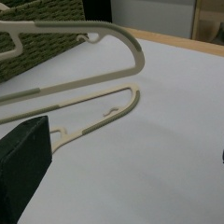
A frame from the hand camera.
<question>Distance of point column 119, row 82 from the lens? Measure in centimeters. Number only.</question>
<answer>37.0</answer>
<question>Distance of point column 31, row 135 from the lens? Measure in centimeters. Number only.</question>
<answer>7.6</answer>
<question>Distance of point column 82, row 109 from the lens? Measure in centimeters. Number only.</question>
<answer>32.4</answer>
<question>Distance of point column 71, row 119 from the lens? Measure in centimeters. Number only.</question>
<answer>30.9</answer>
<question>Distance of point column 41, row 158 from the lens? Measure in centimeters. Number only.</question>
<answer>8.3</answer>
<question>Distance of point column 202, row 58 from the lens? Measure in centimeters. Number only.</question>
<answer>39.8</answer>
